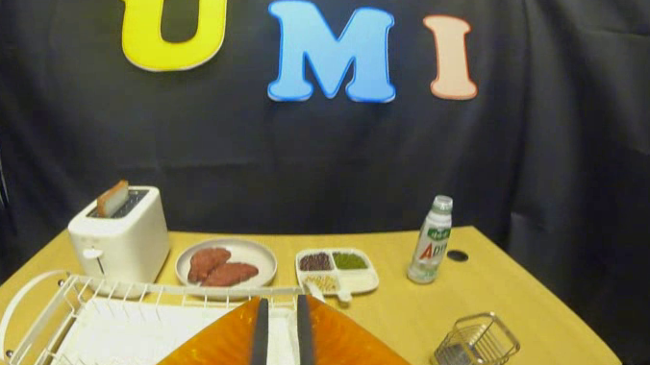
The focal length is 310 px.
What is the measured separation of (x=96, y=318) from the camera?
0.360 meters

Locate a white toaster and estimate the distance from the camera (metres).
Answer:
(120,236), 0.399 metres

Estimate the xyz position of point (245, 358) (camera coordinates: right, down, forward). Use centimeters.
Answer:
(-2.5, 7.0, 8.9)

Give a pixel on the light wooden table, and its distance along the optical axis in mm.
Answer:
(528, 318), 435 mm

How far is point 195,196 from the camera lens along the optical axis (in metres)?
0.743

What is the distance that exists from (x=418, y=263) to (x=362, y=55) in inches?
23.84

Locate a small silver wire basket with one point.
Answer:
[476, 346]

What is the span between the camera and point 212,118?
71.0 cm

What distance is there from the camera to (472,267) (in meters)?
0.623

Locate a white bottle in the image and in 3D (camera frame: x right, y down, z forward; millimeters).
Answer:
[431, 239], at (191, 116, 534)

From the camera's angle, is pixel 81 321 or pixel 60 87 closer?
pixel 81 321

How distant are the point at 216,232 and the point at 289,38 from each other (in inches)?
23.87

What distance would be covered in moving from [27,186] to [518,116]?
1551mm

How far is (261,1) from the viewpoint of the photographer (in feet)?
2.199

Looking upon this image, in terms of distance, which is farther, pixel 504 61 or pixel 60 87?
pixel 504 61

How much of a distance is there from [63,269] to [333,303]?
21.44 inches

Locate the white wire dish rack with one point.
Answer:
(48, 318)

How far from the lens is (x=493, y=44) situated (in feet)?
2.840

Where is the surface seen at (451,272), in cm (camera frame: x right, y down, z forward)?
(27.2, 21.6, 60.6)

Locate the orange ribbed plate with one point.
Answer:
[350,347]

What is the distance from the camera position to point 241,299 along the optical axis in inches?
18.23

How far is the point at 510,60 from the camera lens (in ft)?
2.894

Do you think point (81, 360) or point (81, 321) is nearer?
point (81, 360)
